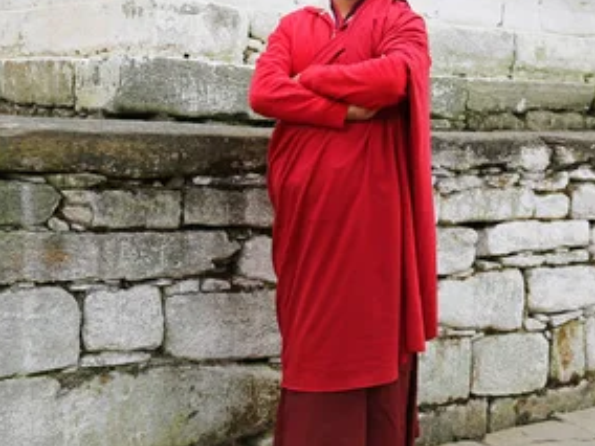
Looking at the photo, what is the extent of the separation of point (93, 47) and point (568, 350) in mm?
2253

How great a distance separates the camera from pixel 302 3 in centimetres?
402

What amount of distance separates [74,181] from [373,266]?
0.88m

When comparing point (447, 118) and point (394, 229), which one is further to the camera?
point (447, 118)

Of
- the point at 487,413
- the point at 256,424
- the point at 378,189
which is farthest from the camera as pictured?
the point at 487,413

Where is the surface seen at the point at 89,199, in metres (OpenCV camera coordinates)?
(-0.59, -0.07, 2.95)

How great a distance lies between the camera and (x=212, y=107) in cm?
361

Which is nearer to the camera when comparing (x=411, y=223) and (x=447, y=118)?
(x=411, y=223)

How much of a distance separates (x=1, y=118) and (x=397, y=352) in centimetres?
147

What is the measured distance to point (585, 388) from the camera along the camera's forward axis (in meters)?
4.35

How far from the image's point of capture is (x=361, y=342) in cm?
284

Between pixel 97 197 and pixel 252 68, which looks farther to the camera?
pixel 252 68

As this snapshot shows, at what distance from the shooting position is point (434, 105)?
164 inches

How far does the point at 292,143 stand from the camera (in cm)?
294

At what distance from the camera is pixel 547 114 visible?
4607 millimetres

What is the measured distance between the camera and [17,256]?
113 inches

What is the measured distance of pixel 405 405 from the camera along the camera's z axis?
3.05m

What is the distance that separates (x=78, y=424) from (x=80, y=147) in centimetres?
78

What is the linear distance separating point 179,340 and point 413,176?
34.6 inches

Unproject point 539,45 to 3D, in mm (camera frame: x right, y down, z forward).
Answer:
(1125, -827, 4721)

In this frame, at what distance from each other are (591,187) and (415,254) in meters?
1.59

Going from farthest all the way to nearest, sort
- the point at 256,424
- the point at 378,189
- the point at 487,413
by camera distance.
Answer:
1. the point at 487,413
2. the point at 256,424
3. the point at 378,189

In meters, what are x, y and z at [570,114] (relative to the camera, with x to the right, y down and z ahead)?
(1.26, -0.50, 4.70)
